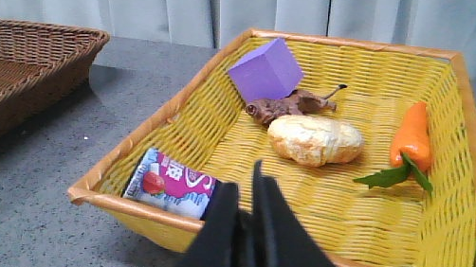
Prompt: Roughly how far is the purple block at pixel [265, 71] from the orange carrot at pixel [411, 138] in the actual scene, in centimeters? Tell me briefly.
Response: 17.6 centimetres or so.

Prompt: Roughly how far is the pink-and-white carton at pixel [173, 183] from the brown root at pixel [286, 106] in the actual scene, in centimeters? Tell me briefly.
Response: 21.3 centimetres or so.

Prompt: The purple block: how wide, in centimeters? Tell me briefly.
Response: The purple block: about 7.9 centimetres.

Prompt: Tell me the distance from the camera to the orange carrot. (Unit: centimeters) Tell me briefly.
Response: Maybe 45.9 centimetres.

Prompt: Please tell me the depth of the pink-and-white carton as seen from the camera. (Unit: centimeters) Tell me briefly.
Response: Around 35.6 centimetres.

